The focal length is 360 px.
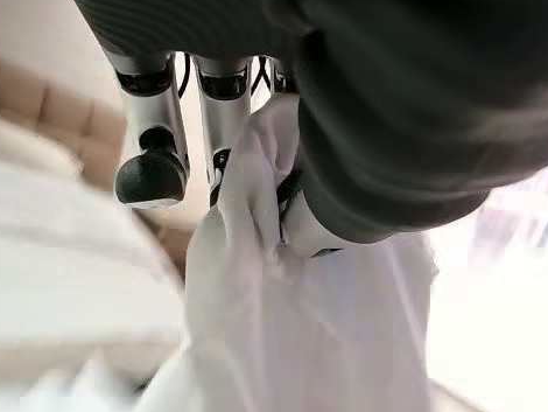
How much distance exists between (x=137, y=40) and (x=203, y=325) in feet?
0.254

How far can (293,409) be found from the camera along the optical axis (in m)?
0.113

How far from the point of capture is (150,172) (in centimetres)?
12.2

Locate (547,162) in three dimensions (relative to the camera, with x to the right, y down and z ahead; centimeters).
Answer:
(6.0, -0.9, 8.6)

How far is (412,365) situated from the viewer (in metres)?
0.133

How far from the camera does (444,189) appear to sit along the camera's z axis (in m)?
0.079

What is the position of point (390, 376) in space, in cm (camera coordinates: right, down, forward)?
(4.1, 6.1, 12.7)

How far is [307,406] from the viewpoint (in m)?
0.115

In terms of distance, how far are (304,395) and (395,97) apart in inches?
3.79

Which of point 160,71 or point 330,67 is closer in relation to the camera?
point 330,67

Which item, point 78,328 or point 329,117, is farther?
point 78,328

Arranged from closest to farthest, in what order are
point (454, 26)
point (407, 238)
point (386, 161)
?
point (454, 26) → point (386, 161) → point (407, 238)

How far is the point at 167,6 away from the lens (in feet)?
0.224

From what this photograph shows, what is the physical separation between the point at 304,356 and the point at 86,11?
0.111m

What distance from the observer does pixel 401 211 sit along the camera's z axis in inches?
3.39

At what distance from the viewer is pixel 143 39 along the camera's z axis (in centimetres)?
7.9

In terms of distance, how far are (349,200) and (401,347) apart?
0.076 metres
